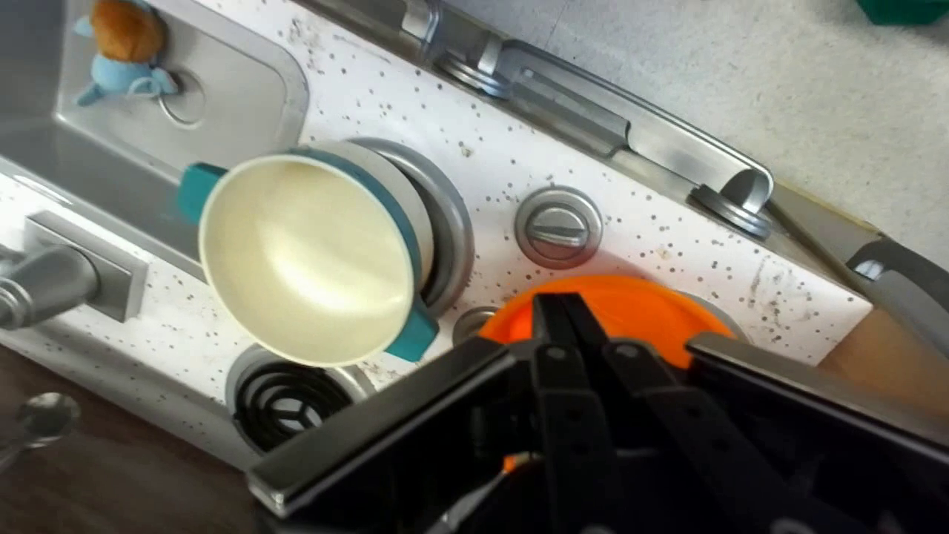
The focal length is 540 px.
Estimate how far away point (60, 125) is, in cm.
44.8
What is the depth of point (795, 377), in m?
0.111
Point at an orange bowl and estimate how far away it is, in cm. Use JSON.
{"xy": [644, 315], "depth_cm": 31.2}
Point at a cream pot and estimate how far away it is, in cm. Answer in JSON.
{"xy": [304, 256], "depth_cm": 35.6}
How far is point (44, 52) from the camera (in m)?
0.427
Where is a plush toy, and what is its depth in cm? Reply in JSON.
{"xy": [124, 49], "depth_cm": 39.2}
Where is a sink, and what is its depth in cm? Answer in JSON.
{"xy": [237, 78], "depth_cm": 40.5}
